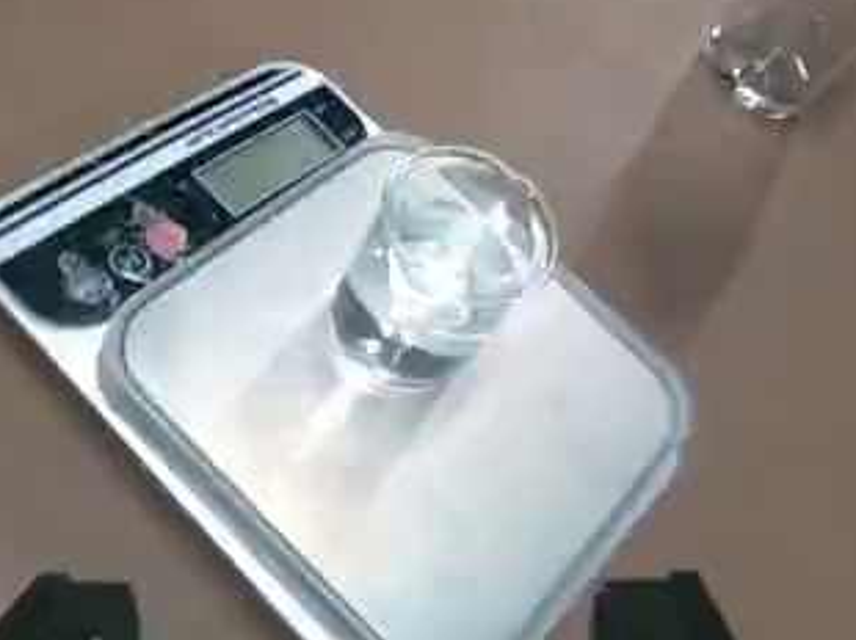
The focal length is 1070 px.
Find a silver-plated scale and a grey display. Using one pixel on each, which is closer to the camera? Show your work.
Silver-plated scale: pixel (407, 412), depth ≈ 32.0 cm
Grey display: pixel (269, 161), depth ≈ 36.9 cm
Compare the depths: 32.0 < 36.9
Closer to the camera: silver-plated scale
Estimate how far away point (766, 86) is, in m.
0.51
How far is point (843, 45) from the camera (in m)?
0.49
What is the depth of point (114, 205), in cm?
33.6
